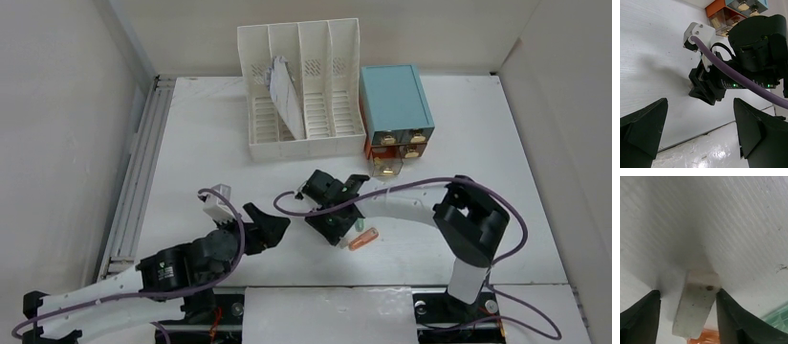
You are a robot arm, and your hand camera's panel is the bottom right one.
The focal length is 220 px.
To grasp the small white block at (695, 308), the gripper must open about 2.1 centimeters.
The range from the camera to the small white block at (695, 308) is 14.6 centimeters.
